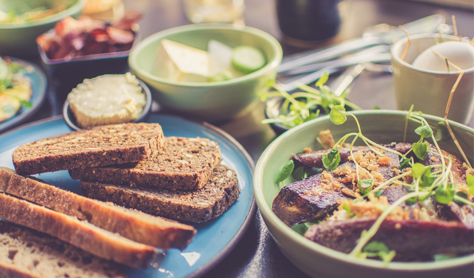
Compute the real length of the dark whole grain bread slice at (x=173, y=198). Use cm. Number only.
9.8
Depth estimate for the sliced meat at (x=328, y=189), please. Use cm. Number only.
26.8
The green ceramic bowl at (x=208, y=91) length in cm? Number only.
11.7
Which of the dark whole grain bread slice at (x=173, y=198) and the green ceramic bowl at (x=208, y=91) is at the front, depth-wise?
dark whole grain bread slice
